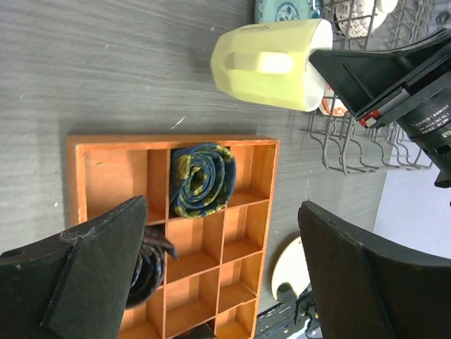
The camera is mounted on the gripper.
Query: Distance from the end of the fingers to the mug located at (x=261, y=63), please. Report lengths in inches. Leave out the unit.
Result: 5.0
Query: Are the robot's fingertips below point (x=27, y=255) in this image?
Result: no
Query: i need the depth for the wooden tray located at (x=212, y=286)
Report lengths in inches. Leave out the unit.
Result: 15.7
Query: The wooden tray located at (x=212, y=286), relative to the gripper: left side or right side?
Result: left
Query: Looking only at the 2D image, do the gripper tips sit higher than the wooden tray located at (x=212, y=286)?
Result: yes
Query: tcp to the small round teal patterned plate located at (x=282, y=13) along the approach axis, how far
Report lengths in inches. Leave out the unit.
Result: 13.6
